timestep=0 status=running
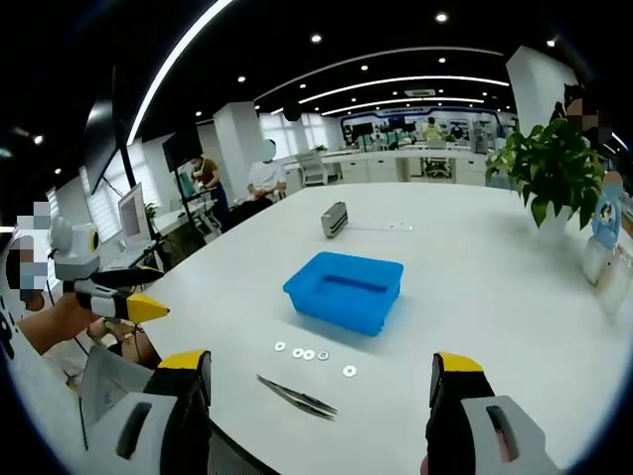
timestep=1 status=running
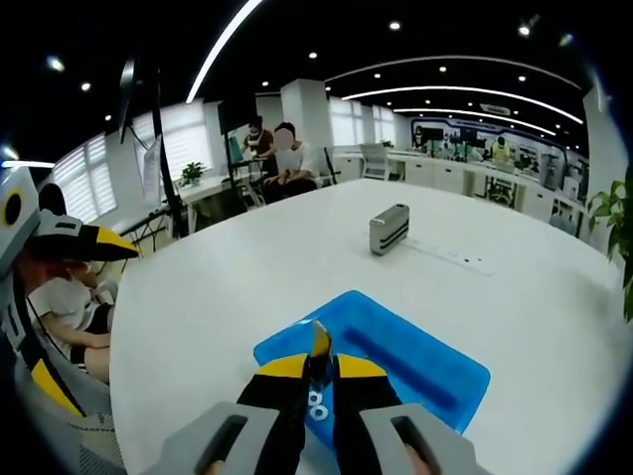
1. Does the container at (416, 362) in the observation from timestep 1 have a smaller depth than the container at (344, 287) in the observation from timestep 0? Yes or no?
Yes
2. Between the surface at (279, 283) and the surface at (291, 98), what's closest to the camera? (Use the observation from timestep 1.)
The surface at (279, 283)
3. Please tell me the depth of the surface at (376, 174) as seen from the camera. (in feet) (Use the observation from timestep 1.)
8.9 feet
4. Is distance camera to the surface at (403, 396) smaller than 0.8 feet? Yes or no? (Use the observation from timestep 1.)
Yes
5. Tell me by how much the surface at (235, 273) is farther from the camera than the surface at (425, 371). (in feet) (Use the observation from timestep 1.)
0.7 feet
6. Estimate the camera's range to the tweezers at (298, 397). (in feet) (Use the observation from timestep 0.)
0.7 feet
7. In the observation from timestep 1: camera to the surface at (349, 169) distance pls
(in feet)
10.2 feet
